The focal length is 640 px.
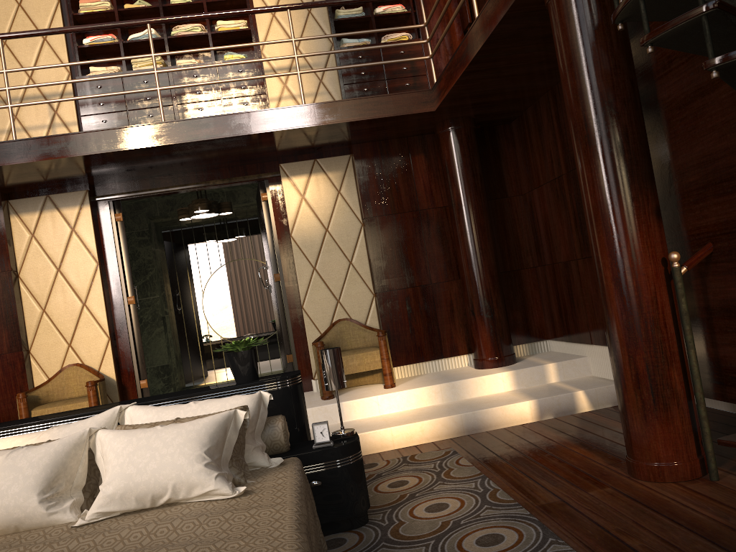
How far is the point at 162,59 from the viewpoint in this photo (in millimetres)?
5317

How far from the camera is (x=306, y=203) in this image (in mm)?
5177

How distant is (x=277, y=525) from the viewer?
1745mm

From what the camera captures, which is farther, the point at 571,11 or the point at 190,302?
the point at 190,302

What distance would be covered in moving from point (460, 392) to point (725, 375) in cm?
206

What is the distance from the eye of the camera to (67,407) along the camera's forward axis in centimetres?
444

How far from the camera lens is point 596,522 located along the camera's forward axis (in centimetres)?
236

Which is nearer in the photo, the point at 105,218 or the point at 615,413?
the point at 615,413

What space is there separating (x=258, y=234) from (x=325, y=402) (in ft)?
9.79

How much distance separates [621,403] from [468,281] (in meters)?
2.19

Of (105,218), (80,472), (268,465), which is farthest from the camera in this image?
(105,218)

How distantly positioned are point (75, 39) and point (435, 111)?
298 centimetres

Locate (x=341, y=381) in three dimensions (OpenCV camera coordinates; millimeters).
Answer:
(-118, 461, 2792)

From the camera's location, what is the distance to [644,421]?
268 cm

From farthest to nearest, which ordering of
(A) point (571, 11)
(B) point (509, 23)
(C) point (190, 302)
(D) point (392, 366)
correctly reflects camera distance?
(C) point (190, 302)
(D) point (392, 366)
(B) point (509, 23)
(A) point (571, 11)

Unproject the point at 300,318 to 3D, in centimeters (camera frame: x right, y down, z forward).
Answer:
(-55, 35, 525)

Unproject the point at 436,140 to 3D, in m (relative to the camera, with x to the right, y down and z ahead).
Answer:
(0.56, -1.11, 5.24)

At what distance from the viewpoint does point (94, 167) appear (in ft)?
15.1

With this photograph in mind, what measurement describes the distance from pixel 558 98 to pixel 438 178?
1.18 meters

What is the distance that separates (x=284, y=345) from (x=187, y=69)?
225cm

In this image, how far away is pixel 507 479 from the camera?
9.93 feet

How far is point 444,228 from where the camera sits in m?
5.21

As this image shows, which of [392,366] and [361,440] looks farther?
[392,366]
